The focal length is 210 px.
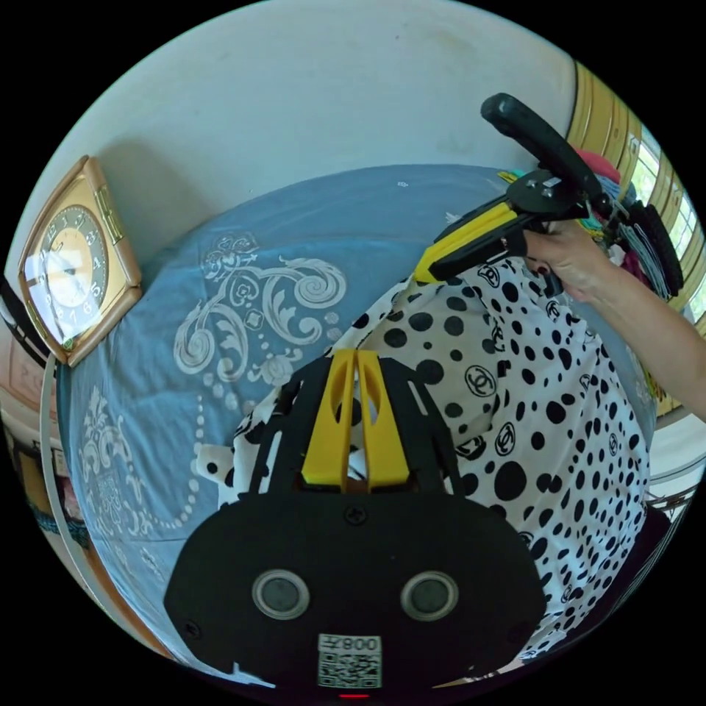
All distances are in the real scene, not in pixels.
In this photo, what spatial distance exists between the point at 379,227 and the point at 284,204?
25.1 centimetres

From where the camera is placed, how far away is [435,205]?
0.39 m

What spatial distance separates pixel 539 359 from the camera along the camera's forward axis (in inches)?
9.23

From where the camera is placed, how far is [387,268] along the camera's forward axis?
0.31 metres

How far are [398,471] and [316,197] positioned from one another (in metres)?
0.55

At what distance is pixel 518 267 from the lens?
0.29m

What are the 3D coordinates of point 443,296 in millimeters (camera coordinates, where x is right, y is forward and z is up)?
(125, 273, 91)

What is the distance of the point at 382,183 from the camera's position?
429mm

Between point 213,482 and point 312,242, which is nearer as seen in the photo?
point 213,482

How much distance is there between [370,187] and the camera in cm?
41.7

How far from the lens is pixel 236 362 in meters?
0.25

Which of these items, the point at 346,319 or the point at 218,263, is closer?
the point at 346,319

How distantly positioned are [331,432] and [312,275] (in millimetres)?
283

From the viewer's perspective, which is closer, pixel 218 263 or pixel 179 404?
pixel 179 404

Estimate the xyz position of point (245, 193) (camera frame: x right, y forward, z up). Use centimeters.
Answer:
(-30.0, 40.3, 45.0)

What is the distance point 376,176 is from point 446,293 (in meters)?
0.46

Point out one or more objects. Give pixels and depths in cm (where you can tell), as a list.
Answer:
- gold-framed clock [73,261]
- blue bedspread [382,220]: 35.6 cm
- white wall [309,88]

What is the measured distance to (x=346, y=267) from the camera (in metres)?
0.31
